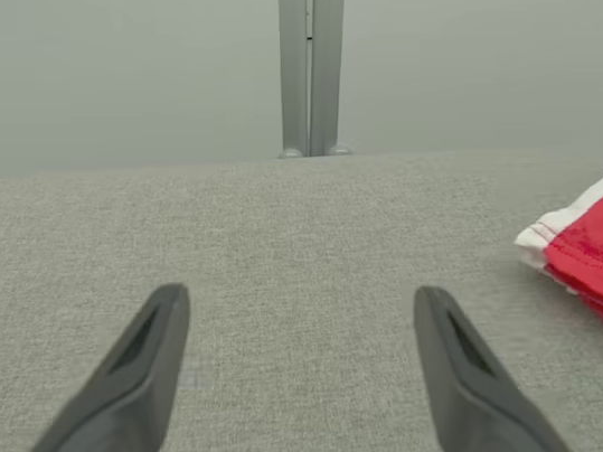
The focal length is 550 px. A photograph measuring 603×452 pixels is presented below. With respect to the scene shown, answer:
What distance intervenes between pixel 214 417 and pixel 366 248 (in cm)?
12.8

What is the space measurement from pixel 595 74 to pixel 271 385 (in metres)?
0.727

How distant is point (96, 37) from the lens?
641 millimetres

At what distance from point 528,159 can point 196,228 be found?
0.248 metres

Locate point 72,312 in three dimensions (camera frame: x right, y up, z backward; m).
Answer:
(-0.106, -0.040, -0.246)

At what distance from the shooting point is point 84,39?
0.640m

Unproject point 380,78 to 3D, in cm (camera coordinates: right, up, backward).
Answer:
(10.1, 18.7, -71.6)

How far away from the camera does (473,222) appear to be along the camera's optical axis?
0.314 metres

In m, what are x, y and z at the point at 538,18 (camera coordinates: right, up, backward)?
(0.294, 0.257, -0.703)

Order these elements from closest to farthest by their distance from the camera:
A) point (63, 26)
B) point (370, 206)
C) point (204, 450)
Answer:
point (204, 450)
point (370, 206)
point (63, 26)

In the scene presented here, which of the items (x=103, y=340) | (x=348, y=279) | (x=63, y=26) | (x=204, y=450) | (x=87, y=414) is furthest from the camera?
(x=63, y=26)

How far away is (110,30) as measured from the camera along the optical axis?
25.17 inches

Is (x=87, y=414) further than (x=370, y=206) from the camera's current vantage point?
No

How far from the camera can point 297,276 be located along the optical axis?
267 mm

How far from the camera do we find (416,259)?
28.0 centimetres

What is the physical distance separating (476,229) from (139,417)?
261mm

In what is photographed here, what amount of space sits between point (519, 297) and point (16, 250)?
26.3 centimetres

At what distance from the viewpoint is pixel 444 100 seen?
74.2 cm

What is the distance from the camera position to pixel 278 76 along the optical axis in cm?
69.5

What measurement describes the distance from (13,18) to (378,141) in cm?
46.8

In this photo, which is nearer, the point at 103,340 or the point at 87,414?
the point at 87,414

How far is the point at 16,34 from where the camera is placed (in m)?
0.625
